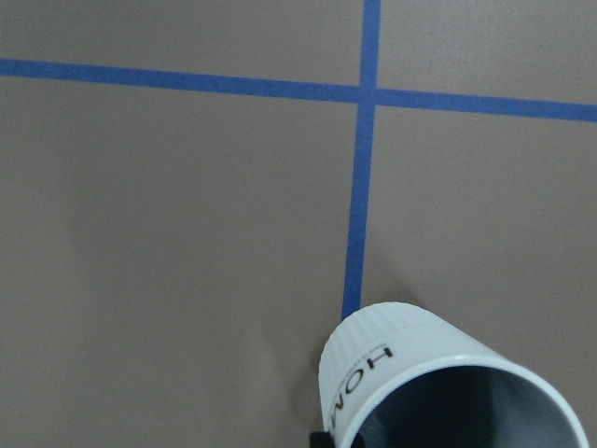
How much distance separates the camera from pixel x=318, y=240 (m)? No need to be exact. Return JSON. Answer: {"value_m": 0.24}
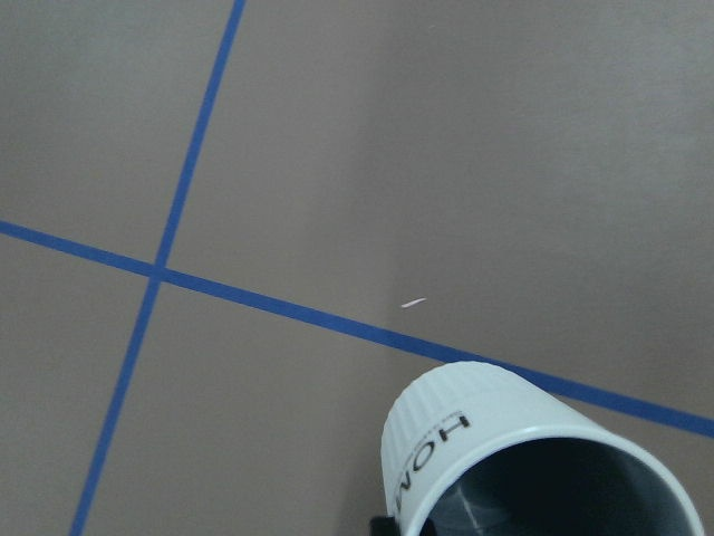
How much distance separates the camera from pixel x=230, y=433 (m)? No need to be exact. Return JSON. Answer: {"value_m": 0.35}
